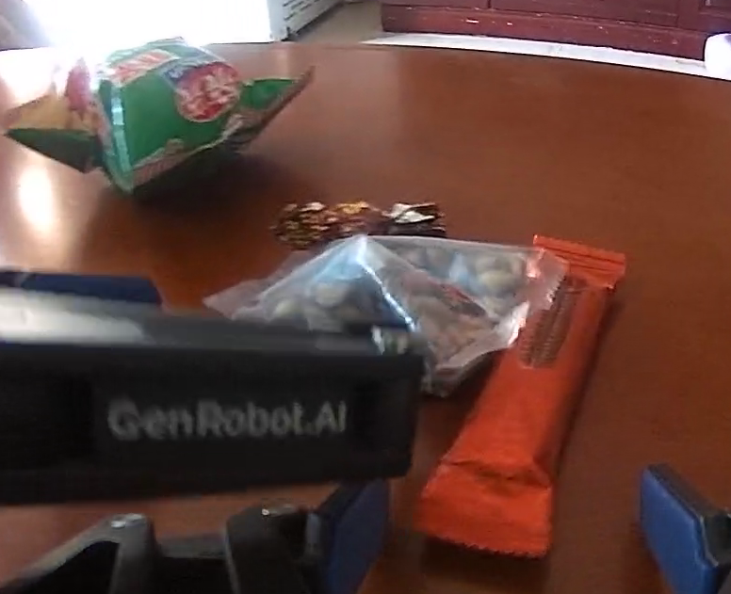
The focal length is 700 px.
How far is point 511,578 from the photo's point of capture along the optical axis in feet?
0.497

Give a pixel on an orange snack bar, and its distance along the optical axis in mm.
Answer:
(532,399), 180 mm

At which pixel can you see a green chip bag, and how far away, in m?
(164, 115), 0.280 m

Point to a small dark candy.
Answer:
[363,219]

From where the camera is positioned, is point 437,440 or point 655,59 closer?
point 437,440

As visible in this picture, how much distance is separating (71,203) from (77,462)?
11.27 inches

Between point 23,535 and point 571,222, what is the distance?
0.737 ft

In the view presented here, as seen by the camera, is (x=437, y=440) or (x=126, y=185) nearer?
(x=437, y=440)

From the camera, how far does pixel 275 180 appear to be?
12.61 inches

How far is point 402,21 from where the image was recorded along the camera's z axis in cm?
194.8

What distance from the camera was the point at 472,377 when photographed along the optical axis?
19.9 cm

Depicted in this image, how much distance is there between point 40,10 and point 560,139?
4.791 feet

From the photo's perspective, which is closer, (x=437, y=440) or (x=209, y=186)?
(x=437, y=440)

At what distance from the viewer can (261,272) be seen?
0.262 meters

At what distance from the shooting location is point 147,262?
281 mm

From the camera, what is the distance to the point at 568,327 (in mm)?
200

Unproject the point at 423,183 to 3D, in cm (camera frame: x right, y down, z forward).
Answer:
(2.5, -5.0, 30.2)

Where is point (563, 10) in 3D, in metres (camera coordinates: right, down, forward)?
(0.510, -0.785, 1.729)

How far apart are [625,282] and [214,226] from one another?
0.558 ft

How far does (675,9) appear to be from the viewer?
158.1 centimetres
